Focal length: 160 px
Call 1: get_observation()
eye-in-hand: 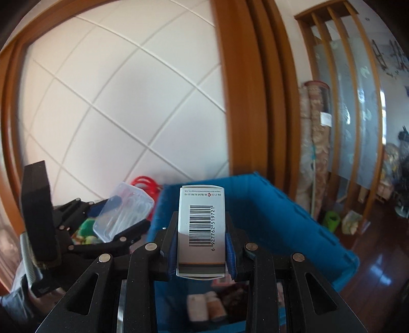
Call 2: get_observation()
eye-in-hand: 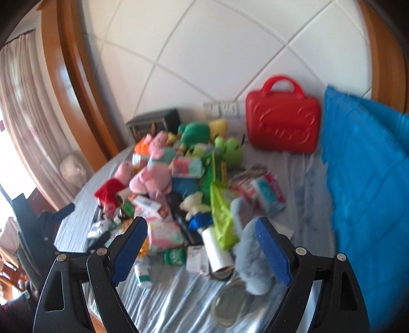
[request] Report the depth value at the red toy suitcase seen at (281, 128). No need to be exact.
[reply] 50 cm.
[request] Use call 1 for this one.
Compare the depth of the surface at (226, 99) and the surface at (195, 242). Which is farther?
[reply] The surface at (226, 99).
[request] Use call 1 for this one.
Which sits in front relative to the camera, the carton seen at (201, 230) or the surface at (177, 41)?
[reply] The carton seen at (201, 230).
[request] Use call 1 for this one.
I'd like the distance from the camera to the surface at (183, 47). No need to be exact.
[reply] 67 cm.
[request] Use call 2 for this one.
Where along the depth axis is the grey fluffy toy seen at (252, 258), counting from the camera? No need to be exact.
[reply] 22 cm.
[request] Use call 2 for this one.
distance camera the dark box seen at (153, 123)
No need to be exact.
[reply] 69 cm.
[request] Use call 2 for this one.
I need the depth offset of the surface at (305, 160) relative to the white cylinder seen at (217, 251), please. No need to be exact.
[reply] 20 cm.
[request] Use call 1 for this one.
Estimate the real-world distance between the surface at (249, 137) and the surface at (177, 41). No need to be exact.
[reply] 70 cm.
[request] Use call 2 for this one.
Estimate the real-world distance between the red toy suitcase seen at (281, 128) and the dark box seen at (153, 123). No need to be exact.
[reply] 56 cm.
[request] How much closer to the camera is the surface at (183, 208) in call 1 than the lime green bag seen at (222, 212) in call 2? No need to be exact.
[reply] 24 cm.
